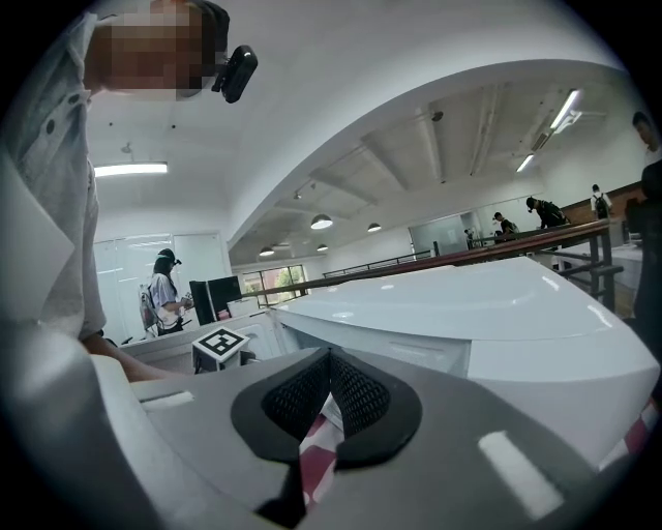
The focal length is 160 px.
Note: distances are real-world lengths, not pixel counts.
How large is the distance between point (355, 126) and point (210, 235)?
309.7 cm

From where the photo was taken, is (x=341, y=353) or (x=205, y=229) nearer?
(x=341, y=353)

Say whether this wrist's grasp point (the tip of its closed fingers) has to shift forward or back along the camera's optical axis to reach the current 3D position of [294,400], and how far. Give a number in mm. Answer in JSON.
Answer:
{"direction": "back", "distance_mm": 39}

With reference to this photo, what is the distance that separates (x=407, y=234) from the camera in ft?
15.664

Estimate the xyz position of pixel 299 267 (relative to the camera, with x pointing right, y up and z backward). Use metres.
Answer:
(-1.102, 0.022, -5.259)

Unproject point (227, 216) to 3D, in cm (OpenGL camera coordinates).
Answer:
(-219.8, 108.0, -285.0)

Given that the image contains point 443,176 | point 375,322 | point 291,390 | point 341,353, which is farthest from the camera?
point 443,176

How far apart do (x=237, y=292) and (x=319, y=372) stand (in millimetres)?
1867

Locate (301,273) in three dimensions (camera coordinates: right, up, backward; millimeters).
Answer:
(-1036, -190, -5289)

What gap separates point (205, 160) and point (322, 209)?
3281mm

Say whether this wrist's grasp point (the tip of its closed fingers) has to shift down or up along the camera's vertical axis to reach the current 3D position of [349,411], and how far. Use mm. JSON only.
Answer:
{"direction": "down", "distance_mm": 36}

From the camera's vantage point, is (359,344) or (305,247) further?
(305,247)

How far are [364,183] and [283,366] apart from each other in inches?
195.30

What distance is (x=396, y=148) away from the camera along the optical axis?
287.7 centimetres

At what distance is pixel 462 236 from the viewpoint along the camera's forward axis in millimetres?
3938

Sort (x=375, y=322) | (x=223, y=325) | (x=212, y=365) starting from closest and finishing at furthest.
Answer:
(x=375, y=322) → (x=212, y=365) → (x=223, y=325)

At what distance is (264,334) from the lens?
29.4 centimetres

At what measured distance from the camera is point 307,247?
16.939 feet

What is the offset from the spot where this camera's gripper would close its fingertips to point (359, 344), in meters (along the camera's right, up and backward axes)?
(0.032, -0.016, -0.027)

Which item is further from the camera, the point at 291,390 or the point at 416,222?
the point at 416,222

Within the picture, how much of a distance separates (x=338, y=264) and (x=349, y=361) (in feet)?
17.362

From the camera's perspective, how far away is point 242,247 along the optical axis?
4.272m

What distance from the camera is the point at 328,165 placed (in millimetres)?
3206

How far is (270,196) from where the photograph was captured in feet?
5.879

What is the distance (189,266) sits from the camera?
91.46 inches

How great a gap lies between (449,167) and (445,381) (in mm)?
5489

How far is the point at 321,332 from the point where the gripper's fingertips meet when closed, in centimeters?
8.0
